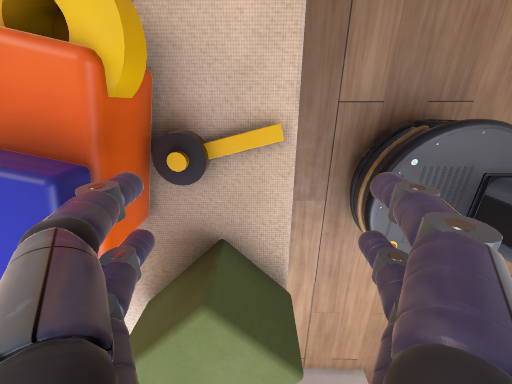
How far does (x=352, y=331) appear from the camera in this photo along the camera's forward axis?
1392 mm

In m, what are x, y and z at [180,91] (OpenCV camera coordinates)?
(-0.077, -0.102, 0.220)

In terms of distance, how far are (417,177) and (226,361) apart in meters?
0.799

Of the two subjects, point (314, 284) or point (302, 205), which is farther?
point (314, 284)

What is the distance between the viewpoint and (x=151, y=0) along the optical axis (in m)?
0.192

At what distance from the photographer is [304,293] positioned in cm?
127.6

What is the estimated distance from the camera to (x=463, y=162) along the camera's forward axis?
0.704 metres

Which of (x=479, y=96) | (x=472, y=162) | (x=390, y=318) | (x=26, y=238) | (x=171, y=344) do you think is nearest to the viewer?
(x=26, y=238)

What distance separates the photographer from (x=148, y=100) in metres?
0.209

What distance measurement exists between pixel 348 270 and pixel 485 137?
832mm

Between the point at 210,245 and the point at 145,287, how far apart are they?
0.128 meters

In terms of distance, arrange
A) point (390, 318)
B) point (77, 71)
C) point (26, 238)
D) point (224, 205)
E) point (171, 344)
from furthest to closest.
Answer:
point (224, 205) → point (171, 344) → point (77, 71) → point (390, 318) → point (26, 238)

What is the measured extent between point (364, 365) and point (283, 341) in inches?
71.76

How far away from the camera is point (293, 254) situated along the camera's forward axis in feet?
3.844

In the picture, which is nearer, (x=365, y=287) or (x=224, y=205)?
(x=224, y=205)

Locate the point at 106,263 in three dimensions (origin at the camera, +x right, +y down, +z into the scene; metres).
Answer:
(-0.086, 0.041, 0.124)

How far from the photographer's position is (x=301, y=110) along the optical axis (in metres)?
0.896

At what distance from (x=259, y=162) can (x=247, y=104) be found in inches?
2.46

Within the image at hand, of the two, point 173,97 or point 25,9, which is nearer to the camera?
point 25,9

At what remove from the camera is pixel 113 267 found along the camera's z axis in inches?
4.71

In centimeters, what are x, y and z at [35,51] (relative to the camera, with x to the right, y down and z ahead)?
(-13.3, -8.5, 13.0)

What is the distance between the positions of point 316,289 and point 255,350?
1.195 metres

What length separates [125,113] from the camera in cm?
17.7
